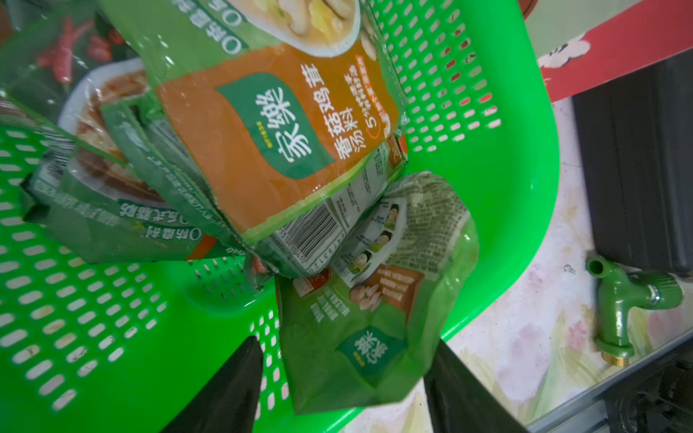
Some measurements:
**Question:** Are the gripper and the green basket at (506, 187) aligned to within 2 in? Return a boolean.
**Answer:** false

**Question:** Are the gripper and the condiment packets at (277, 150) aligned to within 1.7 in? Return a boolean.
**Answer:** false

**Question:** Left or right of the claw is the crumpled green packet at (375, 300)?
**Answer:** Confirmed: right.

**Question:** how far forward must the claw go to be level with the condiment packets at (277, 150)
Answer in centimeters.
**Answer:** Approx. 4.0 cm.

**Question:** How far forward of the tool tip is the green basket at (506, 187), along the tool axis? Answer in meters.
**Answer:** Estimated 0.062 m.

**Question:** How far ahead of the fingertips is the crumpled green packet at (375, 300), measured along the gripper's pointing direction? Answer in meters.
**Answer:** It's 0.017 m.

